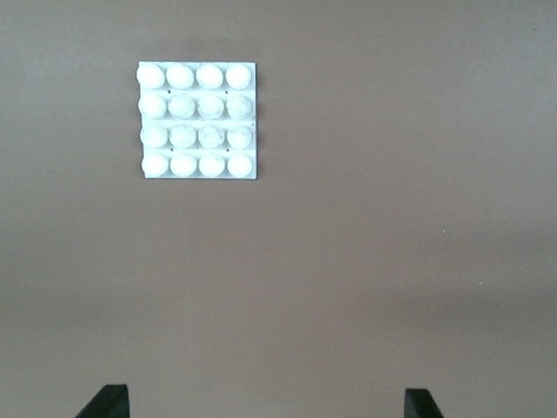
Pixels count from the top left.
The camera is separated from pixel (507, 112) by 51.4 centimeters.
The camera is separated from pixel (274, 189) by 54.6 centimeters.
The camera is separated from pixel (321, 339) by 57.3 centimeters.
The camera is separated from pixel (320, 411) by 59.1 centimeters.
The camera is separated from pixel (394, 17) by 50.6 centimeters.
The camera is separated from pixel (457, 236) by 54.1 centimeters.
